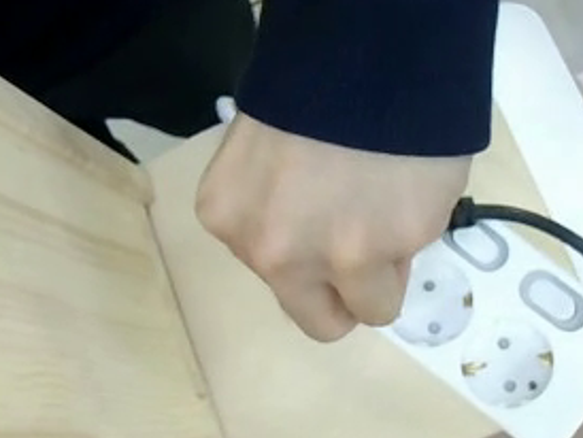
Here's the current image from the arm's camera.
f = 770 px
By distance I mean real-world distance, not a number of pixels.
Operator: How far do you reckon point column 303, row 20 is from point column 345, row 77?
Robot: around 2.2 cm
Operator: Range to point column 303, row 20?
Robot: around 22.4 cm
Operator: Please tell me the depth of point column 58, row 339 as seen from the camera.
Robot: around 25.7 cm
